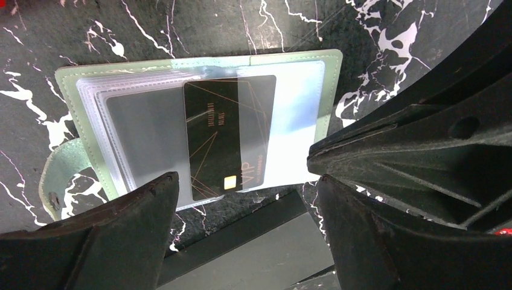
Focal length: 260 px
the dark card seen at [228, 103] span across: 5.3 cm
